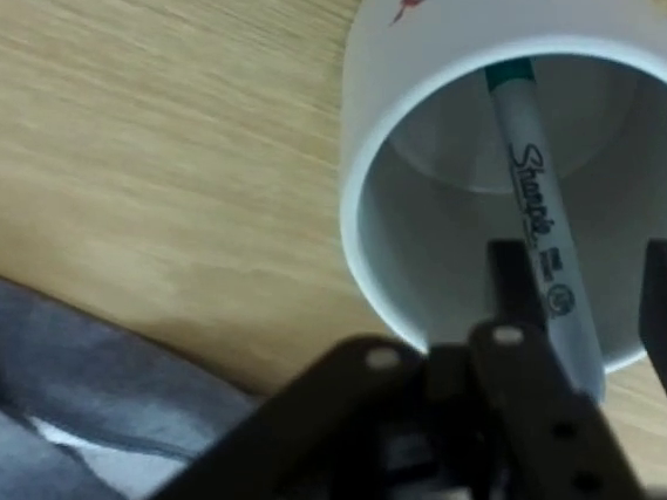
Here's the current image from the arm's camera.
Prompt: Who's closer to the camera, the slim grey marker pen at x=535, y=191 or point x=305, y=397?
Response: Point x=305, y=397

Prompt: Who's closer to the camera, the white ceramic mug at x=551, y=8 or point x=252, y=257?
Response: The white ceramic mug at x=551, y=8

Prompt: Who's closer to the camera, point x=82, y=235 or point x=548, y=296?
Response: Point x=548, y=296

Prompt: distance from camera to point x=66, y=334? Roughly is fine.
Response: Approx. 13 in

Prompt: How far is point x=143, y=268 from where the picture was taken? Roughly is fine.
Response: Approx. 13 in

